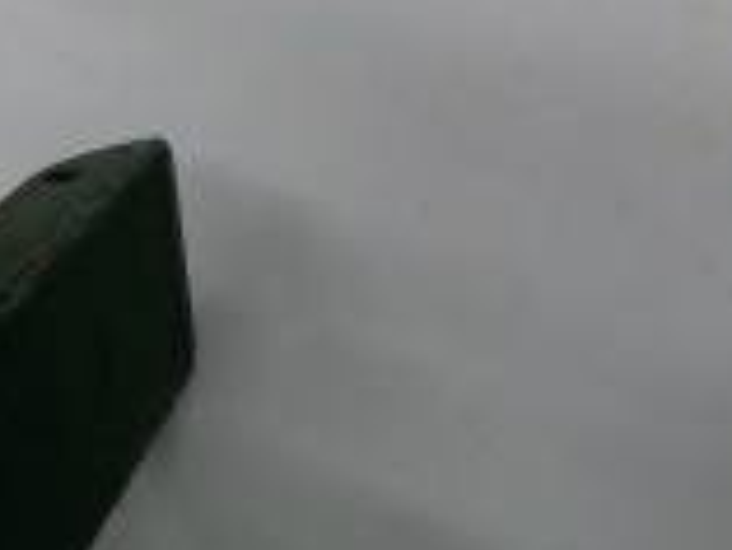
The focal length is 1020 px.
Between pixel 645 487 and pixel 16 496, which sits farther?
pixel 645 487

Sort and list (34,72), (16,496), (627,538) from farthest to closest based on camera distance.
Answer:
(34,72) → (627,538) → (16,496)

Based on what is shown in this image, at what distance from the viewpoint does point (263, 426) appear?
103 mm

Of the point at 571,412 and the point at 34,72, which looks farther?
the point at 34,72

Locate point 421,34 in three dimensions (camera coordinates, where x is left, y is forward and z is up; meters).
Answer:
(-0.007, 0.117, 0.028)

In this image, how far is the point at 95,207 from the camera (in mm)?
80

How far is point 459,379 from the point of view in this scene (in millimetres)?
102

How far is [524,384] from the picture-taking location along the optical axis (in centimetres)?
10.1

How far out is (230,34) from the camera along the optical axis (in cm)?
12.0

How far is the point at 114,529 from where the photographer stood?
102 millimetres

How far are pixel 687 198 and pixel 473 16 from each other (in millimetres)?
33

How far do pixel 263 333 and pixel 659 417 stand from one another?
4.0cm

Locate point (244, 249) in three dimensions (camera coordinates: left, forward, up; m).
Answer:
(0.012, 0.110, 0.003)

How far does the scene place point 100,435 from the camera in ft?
0.26

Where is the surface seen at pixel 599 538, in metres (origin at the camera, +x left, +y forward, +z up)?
(-0.022, 0.095, -0.024)

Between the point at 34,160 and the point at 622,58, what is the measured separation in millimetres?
66

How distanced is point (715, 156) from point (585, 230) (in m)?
0.02

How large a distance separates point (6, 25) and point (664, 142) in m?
0.08

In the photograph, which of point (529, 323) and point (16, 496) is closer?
point (16, 496)

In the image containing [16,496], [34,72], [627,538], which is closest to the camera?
[16,496]

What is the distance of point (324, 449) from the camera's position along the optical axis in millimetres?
102

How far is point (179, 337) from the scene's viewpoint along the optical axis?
4.02 inches

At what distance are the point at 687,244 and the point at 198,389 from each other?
0.05 metres
